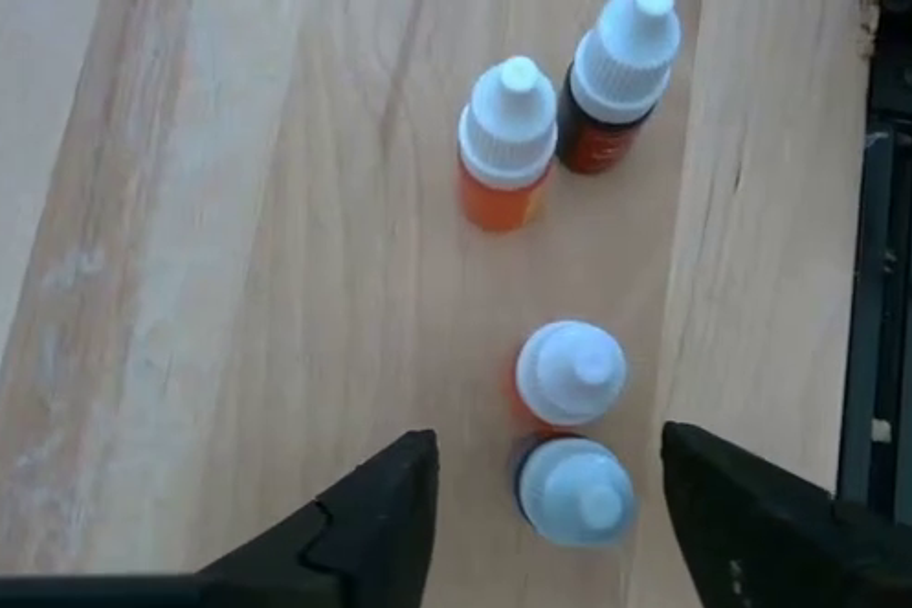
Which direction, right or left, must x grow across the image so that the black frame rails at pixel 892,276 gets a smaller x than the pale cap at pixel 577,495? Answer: Left.
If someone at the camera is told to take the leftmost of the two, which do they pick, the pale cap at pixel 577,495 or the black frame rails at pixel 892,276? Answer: The pale cap.
